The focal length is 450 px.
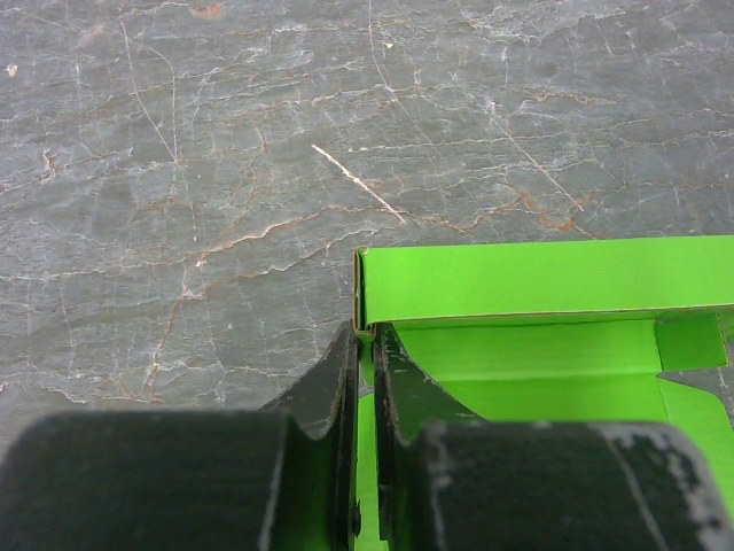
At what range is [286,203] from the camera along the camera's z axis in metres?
0.23

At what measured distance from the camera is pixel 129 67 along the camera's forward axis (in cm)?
27.3

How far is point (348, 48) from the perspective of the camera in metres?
0.27

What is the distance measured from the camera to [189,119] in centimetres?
25.4

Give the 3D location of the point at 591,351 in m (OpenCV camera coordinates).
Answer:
(0.089, 0.031, 0.184)

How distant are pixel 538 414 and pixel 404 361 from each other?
9.7cm

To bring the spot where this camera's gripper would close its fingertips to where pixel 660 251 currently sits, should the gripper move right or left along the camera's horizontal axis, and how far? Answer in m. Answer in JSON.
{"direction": "right", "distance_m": 0.078}

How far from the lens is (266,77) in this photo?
0.870ft

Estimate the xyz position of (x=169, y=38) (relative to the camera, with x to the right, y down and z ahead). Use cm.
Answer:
(-13.0, -15.0, 28.2)

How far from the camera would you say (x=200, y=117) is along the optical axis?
255mm

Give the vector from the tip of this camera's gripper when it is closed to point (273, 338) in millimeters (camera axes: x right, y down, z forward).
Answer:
(-43, 8, 53)

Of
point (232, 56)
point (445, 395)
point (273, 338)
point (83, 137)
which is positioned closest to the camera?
point (445, 395)

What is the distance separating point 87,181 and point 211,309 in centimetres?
10.7

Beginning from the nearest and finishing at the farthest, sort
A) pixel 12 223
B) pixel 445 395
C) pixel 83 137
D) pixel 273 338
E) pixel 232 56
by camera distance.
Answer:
pixel 445 395, pixel 273 338, pixel 12 223, pixel 83 137, pixel 232 56

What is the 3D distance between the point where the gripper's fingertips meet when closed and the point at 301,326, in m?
0.06

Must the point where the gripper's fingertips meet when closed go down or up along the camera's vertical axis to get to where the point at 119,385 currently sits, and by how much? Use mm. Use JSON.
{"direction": "down", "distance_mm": 28}

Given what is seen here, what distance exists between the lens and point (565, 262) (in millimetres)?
118

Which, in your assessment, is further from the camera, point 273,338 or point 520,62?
point 520,62

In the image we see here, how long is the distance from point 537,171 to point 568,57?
0.284ft

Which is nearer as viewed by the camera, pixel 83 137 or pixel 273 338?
pixel 273 338

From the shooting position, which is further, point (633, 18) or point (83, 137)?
point (633, 18)

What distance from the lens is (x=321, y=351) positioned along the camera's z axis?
199 millimetres

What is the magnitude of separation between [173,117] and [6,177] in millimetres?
94

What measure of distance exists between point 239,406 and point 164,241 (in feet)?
0.30

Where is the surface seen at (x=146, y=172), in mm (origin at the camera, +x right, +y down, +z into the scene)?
(-123, -56, 241)

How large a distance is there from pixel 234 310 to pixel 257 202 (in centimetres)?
5.8

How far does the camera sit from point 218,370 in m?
0.20
